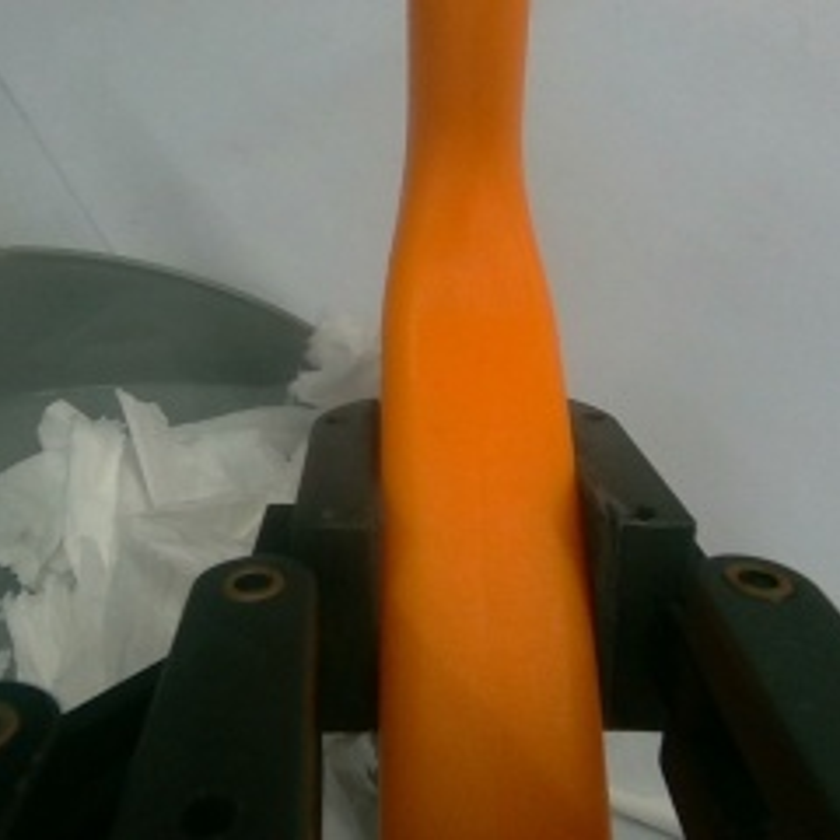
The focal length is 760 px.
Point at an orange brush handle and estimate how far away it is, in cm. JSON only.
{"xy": [491, 722], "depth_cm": 7.2}
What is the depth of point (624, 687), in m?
0.078
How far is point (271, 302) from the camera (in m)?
0.198
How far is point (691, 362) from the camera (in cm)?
18.7
